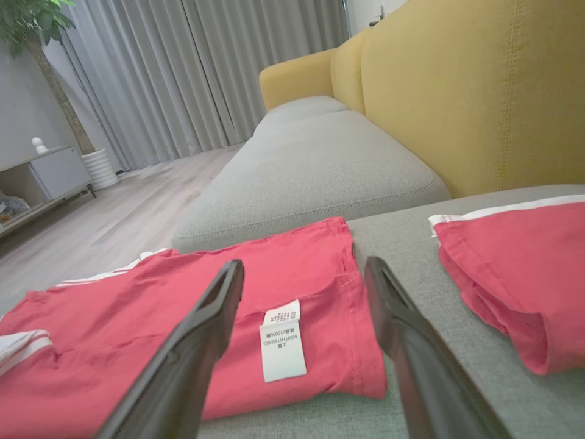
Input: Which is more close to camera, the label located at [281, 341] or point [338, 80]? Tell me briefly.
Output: Pretty sure it's the label located at [281, 341].
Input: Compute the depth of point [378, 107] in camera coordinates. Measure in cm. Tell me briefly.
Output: I'd say 116.6 cm.
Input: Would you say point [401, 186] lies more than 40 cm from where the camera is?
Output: yes
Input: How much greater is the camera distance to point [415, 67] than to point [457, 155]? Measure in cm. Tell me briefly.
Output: Something like 15.6 cm.
